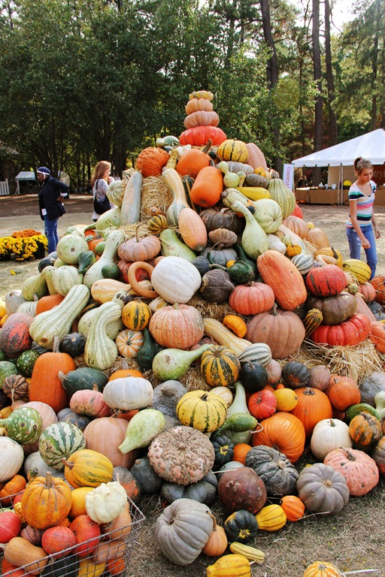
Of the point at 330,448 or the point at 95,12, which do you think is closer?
the point at 330,448

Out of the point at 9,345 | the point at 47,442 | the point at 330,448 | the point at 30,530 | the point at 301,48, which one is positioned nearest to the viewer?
the point at 30,530

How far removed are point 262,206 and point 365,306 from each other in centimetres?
157

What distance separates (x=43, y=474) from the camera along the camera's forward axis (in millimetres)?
2754

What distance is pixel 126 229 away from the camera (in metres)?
4.85

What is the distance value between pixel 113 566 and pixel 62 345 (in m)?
2.02

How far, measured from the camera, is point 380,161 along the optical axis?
17.0m

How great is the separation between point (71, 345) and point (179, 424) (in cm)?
131

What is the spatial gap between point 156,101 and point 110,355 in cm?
2097

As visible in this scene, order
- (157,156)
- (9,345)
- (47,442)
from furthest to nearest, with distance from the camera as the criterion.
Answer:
(157,156) → (9,345) → (47,442)

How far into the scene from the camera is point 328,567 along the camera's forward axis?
6.69ft

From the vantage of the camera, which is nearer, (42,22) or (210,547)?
(210,547)

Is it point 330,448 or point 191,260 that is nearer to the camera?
point 330,448

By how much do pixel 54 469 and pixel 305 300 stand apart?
277cm

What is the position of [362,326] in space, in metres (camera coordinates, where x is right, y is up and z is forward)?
(1.66, -0.37, 4.12)

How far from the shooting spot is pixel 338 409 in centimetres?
348

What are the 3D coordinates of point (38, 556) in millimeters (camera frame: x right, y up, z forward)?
(-749, -1305, 2045)

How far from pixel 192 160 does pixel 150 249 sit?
133 centimetres

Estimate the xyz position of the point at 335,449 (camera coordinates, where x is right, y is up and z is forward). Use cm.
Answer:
(103, -116, 302)

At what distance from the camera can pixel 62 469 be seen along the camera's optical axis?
2701 millimetres

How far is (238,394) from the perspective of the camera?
3398 mm

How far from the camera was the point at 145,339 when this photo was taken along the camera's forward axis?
3805mm

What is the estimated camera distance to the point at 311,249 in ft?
16.9
